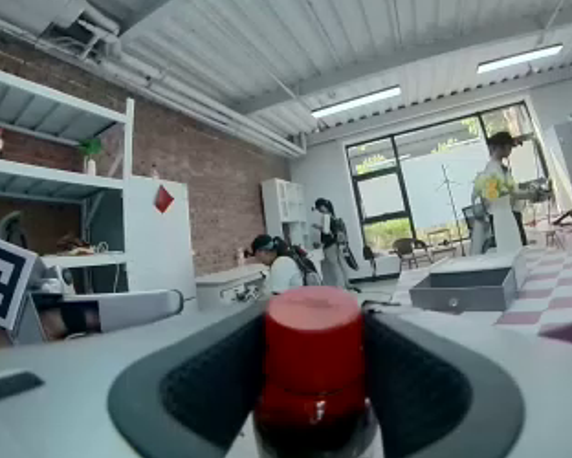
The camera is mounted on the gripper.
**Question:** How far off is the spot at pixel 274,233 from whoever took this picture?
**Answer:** Around 4.33 m.

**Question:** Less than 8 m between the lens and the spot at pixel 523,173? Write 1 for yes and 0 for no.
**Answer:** 1

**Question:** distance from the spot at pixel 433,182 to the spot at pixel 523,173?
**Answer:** Around 1.74 m.

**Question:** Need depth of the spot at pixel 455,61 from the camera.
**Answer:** Around 2.97 m.

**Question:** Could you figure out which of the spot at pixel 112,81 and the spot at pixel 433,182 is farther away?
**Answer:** The spot at pixel 433,182.

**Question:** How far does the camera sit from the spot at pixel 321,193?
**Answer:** Around 5.28 m.

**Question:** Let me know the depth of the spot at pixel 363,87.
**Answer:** Around 3.60 m.

